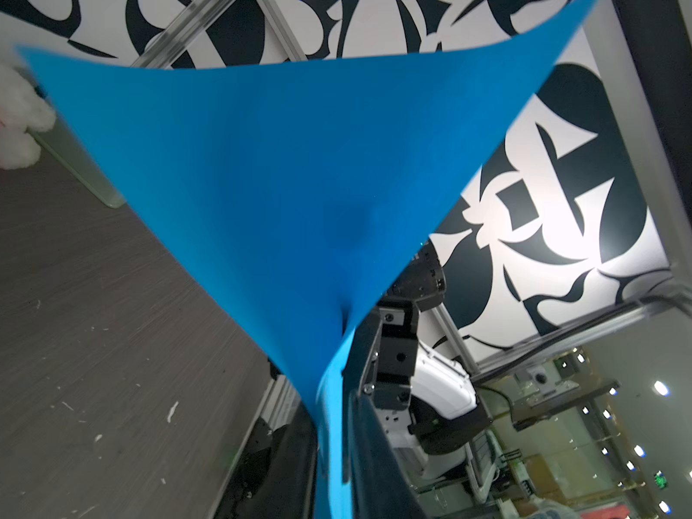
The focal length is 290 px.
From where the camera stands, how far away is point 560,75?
59.9 cm

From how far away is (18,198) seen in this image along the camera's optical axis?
41.4 centimetres

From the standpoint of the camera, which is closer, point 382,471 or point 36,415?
point 382,471

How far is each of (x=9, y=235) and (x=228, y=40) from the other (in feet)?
1.76

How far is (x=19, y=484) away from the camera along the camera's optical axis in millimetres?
307

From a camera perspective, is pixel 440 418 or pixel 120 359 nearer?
pixel 440 418

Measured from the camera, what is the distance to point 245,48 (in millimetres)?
623

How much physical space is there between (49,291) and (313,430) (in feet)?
1.76

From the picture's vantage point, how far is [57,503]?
0.33 metres

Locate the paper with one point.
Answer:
(289,180)

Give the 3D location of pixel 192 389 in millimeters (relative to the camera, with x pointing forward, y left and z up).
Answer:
(544, 294, -231)

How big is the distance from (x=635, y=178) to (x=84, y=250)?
1.08 m

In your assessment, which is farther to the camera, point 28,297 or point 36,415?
point 28,297

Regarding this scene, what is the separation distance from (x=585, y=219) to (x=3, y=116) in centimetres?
105.5

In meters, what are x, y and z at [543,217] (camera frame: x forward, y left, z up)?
(0.682, -0.445, 0.090)

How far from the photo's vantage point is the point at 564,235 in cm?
68.8

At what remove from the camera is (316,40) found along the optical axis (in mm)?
614

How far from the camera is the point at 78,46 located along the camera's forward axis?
502 millimetres
